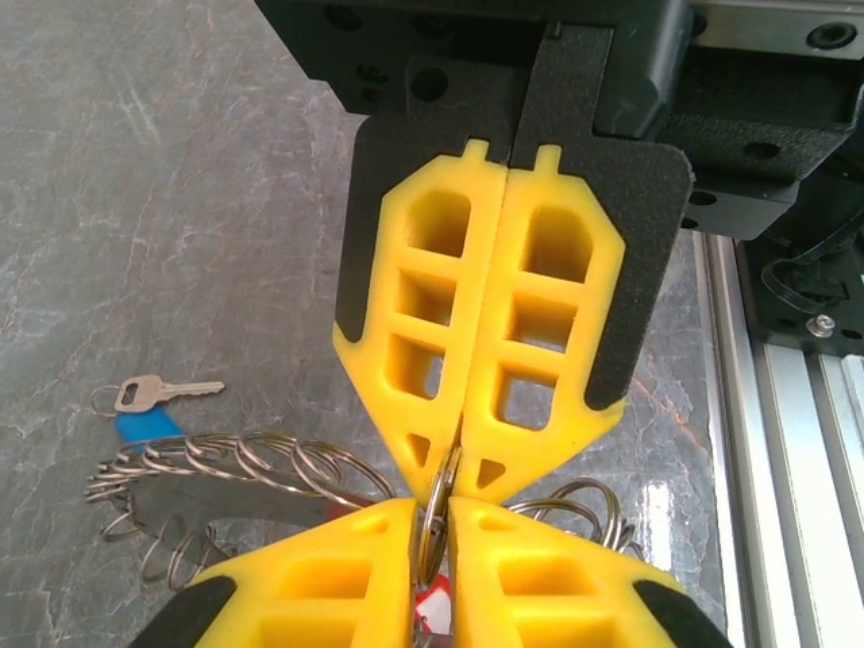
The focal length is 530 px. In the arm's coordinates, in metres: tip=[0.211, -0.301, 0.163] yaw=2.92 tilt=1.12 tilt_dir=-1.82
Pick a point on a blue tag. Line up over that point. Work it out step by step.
Blue tag: pixel (137, 428)
Going straight down, the gripper lands at: (432, 521)
Error right in the image: about -0.144 m
Error up in the image: about 0.092 m
Image right, in the arm's axes = (cos(yaw), sin(yaw)) = (cos(2.92), sin(2.92)) = (-0.976, 0.220)
Image up, in the arm's axes = (-sin(yaw), cos(yaw)) = (-0.220, -0.976)
Move = error right * image right + error up * image up = -0.144 * (-0.976, 0.220) + 0.092 * (-0.220, -0.976) = (0.120, -0.121) m
New position = tip + move = (0.211, -0.301) + (0.120, -0.121) = (0.331, -0.422) m
Length of the move = sqrt(0.120^2 + (-0.121)^2) = 0.170 m
Lined up to begin with (within 0.02 m)? 0.170 >= 0.02, so no
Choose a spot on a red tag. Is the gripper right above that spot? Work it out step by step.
Red tag: pixel (429, 620)
Going straight down, the gripper lands at: (432, 521)
Error right in the image: about 0.004 m
Error up in the image: about 0.007 m (measured in the arm's xy plane; from this camera angle, the point appears below the landing spot)
Image right, in the arm's axes = (cos(yaw), sin(yaw)) = (cos(2.92), sin(2.92)) = (-0.976, 0.220)
Image up, in the arm's axes = (-sin(yaw), cos(yaw)) = (-0.220, -0.976)
Move = error right * image right + error up * image up = 0.004 * (-0.976, 0.220) + 0.007 * (-0.220, -0.976) = (-0.005, -0.006) m
New position = tip + move = (0.211, -0.301) + (-0.005, -0.006) = (0.206, -0.307) m
Length of the move = sqrt((-0.005)^2 + (-0.006)^2) = 0.008 m
Lined up (within 0.02 m)? 0.008 < 0.02, so yes
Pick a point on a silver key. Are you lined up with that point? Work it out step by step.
Silver key: pixel (142, 392)
Going straight down, the gripper lands at: (432, 521)
Error right in the image: about -0.148 m
Error up in the image: about 0.112 m
Image right, in the arm's axes = (cos(yaw), sin(yaw)) = (cos(2.92), sin(2.92)) = (-0.976, 0.220)
Image up, in the arm's axes = (-sin(yaw), cos(yaw)) = (-0.220, -0.976)
Move = error right * image right + error up * image up = -0.148 * (-0.976, 0.220) + 0.112 * (-0.220, -0.976) = (0.120, -0.142) m
New position = tip + move = (0.211, -0.301) + (0.120, -0.142) = (0.331, -0.443) m
Length of the move = sqrt(0.120^2 + (-0.142)^2) = 0.186 m
Lined up (within 0.02 m)? 0.186 >= 0.02, so no
